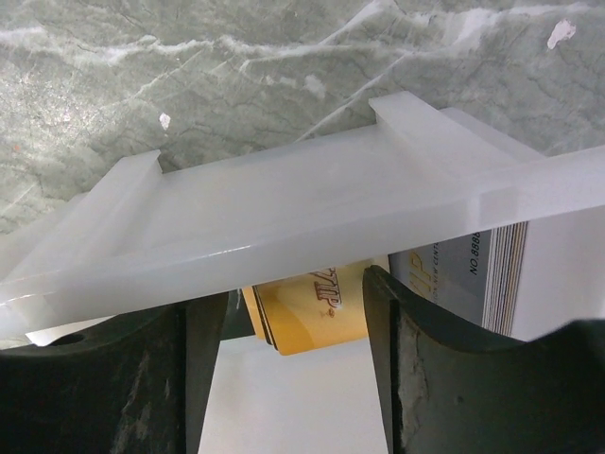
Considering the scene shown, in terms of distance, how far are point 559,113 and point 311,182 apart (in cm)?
10.7

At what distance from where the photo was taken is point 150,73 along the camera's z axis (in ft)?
0.402

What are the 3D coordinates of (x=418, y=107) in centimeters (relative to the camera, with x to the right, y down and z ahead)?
(3.4, -3.7, 11.6)

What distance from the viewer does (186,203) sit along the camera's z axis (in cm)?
11.4

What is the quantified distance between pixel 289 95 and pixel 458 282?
0.086 metres

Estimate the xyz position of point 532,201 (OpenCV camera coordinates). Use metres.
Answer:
(0.042, -0.004, 0.069)

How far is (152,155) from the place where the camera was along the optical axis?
132 millimetres

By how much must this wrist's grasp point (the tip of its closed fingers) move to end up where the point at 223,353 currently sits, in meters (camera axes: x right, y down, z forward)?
(-0.042, 0.050, 0.043)

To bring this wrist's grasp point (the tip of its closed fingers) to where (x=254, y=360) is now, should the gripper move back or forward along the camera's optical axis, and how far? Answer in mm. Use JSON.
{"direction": "forward", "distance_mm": 48}

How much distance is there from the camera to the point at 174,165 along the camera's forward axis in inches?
5.49

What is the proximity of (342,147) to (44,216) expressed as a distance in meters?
0.119

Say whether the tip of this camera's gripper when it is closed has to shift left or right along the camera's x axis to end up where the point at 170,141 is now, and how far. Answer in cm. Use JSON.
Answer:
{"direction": "left", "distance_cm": 4.7}

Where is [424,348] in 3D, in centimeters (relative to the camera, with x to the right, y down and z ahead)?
(2.2, 2.3, 7.0)

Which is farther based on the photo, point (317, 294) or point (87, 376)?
point (317, 294)

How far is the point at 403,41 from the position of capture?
0.124m

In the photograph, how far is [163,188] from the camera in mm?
126

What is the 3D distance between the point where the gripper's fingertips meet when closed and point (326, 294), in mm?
19

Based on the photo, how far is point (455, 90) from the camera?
13.4cm

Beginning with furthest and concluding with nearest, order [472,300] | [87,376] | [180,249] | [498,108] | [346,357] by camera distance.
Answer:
[346,357], [498,108], [472,300], [180,249], [87,376]

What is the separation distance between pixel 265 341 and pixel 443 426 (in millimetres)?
135

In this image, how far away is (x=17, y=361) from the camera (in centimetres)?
4.3

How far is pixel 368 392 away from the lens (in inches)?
8.70

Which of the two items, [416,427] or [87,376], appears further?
[416,427]

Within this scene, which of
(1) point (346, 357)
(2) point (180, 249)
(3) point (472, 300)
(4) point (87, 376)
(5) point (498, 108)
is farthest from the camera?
(1) point (346, 357)

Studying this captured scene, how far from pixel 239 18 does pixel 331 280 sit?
0.333 ft

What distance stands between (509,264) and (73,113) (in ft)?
0.490
